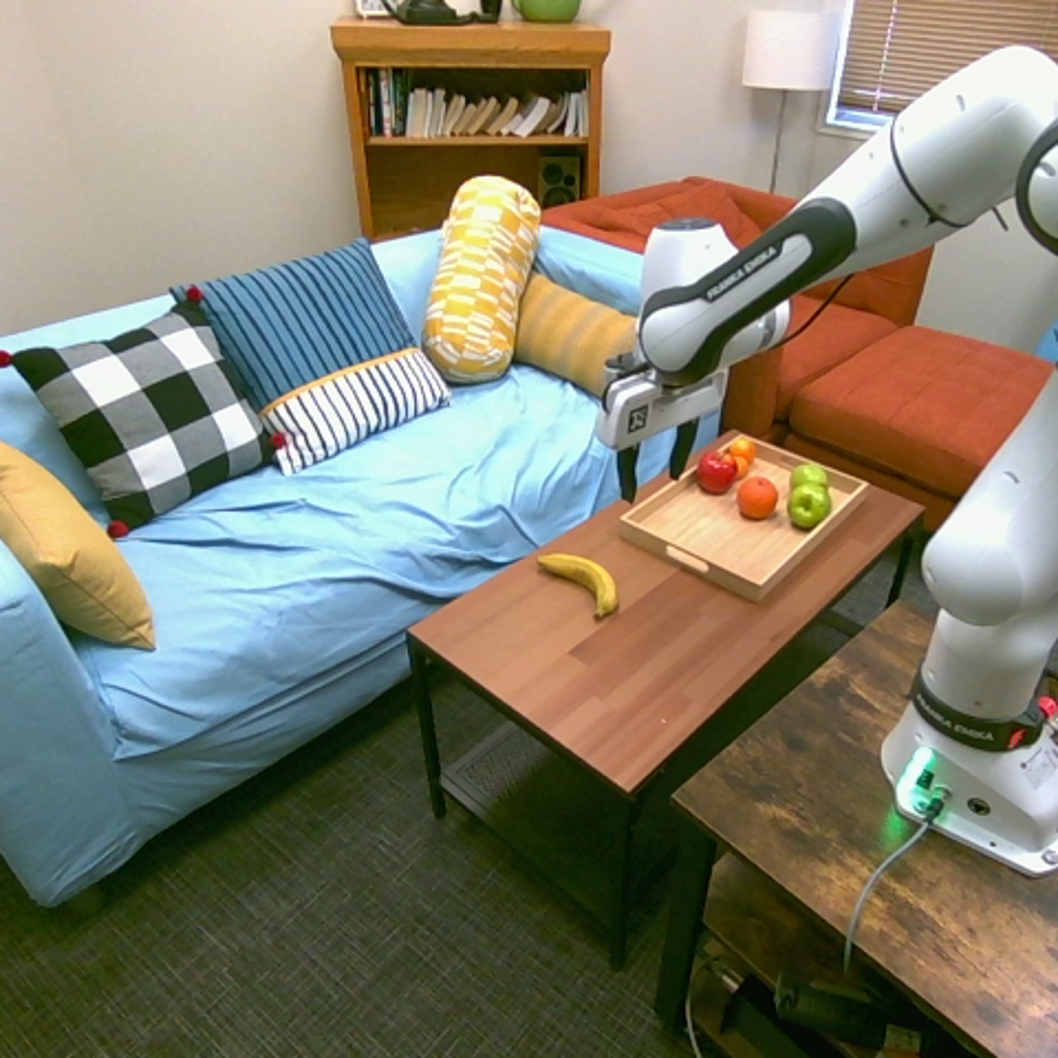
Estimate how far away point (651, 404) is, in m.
1.055
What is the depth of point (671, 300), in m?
0.868
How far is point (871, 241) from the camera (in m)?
0.757
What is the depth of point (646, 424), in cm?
106.3
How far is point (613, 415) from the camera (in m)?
1.023
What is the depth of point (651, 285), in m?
0.976
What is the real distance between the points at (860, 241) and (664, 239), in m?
0.254
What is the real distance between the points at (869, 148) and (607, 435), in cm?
42.2
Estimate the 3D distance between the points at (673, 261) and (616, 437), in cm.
21.0
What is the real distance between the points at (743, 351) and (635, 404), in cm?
16.0
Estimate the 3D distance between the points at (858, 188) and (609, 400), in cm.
36.8
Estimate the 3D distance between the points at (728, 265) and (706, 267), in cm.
13.5
